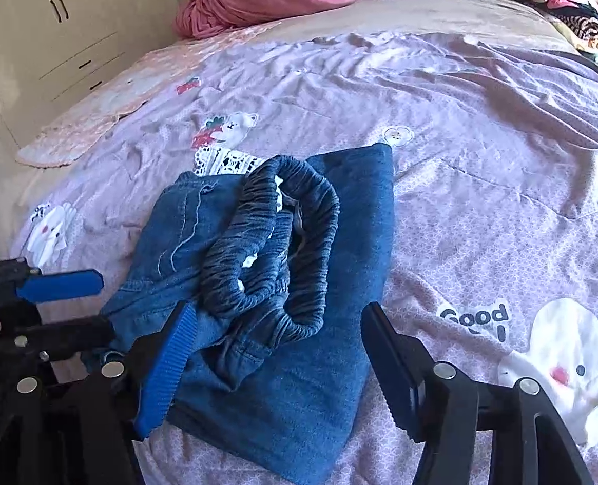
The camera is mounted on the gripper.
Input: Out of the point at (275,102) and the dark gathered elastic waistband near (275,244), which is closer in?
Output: the dark gathered elastic waistband near (275,244)
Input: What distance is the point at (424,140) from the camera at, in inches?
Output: around 11.4 inches
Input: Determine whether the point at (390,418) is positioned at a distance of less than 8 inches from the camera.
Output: yes
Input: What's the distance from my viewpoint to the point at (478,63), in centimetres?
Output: around 40.3 centimetres
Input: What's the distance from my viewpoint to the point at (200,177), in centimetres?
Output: around 23.2 centimetres
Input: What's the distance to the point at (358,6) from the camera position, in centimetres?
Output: around 102.4 centimetres
